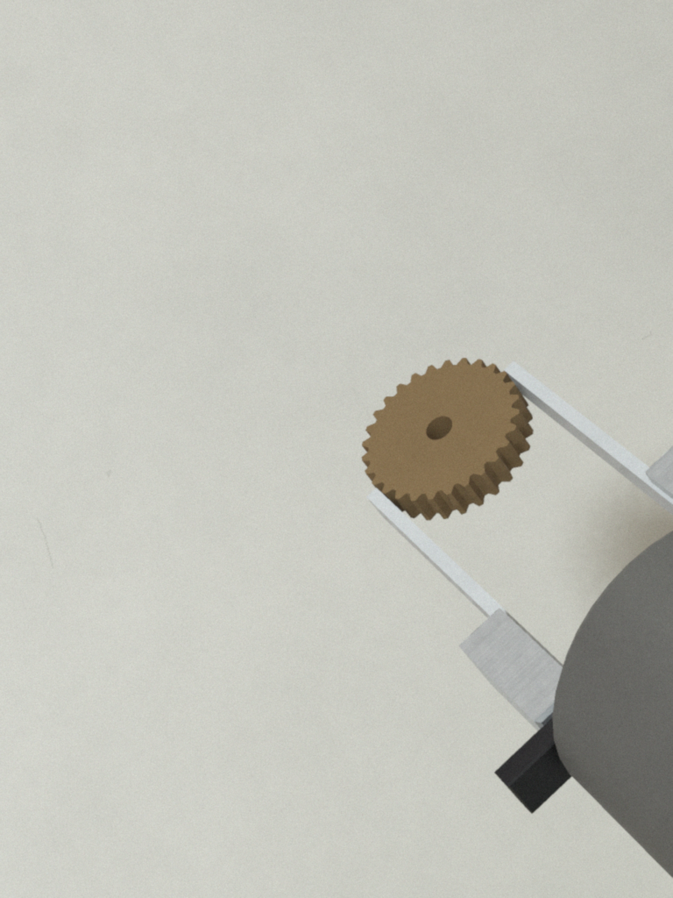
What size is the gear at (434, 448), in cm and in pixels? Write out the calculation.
Physical size ≈ 4.6 cm
Endpoints: (378, 488), (518, 389)
Size in the image = √((518 − 378)² + (488 − 389)²) = 171 px
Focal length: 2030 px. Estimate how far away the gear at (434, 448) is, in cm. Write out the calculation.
Distance from the camera = focal length × physical size ÷ size in the image = 2030 × 4.6 ÷ 171 = 54.6 cm
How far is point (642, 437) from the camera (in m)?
0.727
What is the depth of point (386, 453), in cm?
55.2
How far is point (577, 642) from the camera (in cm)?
44.7
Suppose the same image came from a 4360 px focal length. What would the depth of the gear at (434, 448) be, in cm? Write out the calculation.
Distance from the camera = focal length × physical size ÷ size in the image = 4360 × 4.6 ÷ 171 = 117.3 cm
